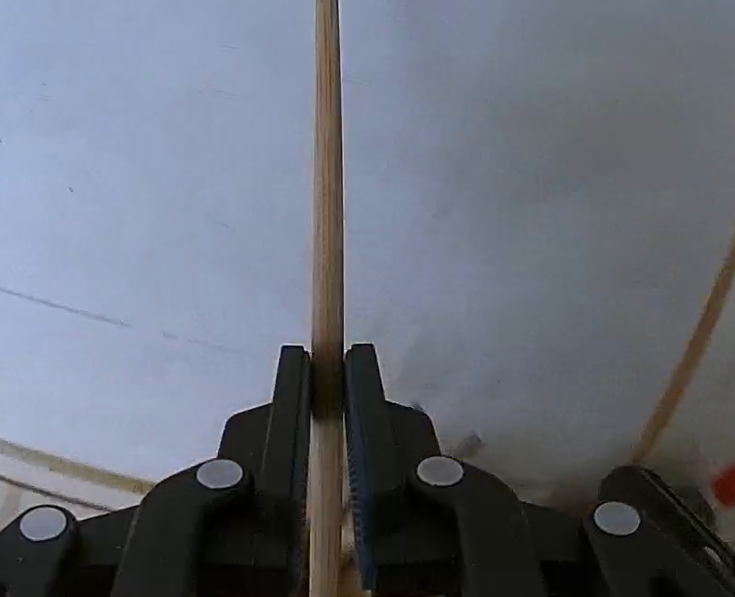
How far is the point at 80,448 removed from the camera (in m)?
0.341

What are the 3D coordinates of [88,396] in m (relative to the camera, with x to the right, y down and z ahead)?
(-0.155, 0.060, 0.293)

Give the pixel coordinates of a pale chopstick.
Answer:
(328, 157)

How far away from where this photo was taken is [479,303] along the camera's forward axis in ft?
0.791

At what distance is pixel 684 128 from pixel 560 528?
16.7cm

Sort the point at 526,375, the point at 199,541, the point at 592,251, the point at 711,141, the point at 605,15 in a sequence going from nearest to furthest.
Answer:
the point at 199,541, the point at 605,15, the point at 711,141, the point at 592,251, the point at 526,375

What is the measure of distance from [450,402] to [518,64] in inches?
7.10

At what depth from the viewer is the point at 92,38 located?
5.99 inches

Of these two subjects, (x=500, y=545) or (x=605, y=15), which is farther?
(x=605, y=15)

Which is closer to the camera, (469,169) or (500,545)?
(500,545)

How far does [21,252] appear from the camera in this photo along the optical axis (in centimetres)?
21.6

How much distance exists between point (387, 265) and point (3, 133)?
0.518 ft

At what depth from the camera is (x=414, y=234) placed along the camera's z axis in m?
0.213

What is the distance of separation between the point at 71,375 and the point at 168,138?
0.552ft

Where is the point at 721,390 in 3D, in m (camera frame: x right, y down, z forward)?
(0.222, 0.066, 0.308)

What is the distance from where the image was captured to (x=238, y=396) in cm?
28.6

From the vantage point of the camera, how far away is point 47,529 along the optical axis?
0.064 metres

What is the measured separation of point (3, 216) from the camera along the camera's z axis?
0.201m
